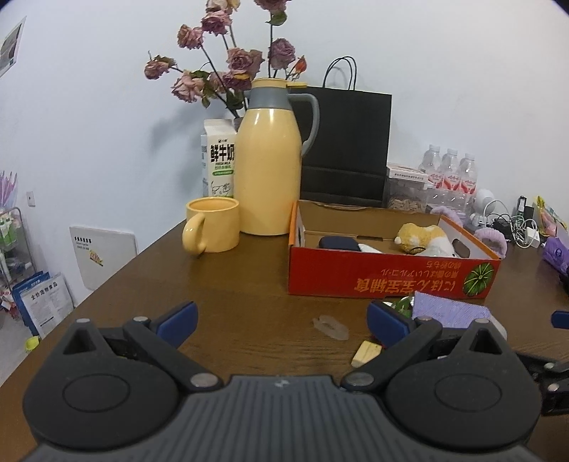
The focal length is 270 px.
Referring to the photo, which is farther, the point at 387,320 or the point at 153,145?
the point at 153,145

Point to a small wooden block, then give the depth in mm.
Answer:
[366, 352], 233 mm

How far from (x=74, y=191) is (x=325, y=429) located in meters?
1.237

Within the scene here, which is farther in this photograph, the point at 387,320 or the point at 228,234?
the point at 228,234

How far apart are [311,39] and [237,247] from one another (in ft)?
1.980

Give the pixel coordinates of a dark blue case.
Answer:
[338, 243]

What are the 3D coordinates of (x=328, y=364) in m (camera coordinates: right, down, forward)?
(0.044, 0.122, 0.234)

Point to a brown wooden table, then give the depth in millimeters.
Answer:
[249, 284], 363 millimeters

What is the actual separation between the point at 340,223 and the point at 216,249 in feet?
0.824

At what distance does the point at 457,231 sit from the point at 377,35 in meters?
0.573

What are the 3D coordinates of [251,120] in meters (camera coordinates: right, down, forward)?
(-0.060, -0.221, 0.465)

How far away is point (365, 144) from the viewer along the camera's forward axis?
22.73 inches

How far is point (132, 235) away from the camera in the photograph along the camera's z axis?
0.886 meters

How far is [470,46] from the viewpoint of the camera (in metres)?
0.496

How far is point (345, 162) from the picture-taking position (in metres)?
0.605

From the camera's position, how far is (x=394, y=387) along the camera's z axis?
0.175 feet

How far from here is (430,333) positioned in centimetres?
8.0

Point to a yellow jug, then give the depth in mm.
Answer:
[269,163], 477 mm

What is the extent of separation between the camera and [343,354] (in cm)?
24.5

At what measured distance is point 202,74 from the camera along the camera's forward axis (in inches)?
20.95
